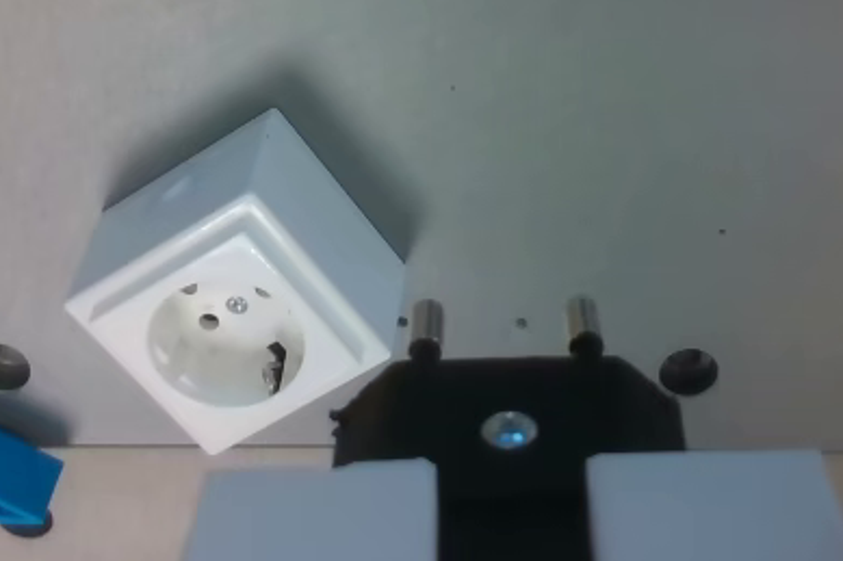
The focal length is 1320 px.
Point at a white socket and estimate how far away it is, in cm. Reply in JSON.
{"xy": [239, 280], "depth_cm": 33.0}
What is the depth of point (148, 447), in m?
0.417
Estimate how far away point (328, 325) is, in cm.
33.4
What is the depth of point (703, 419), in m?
0.414
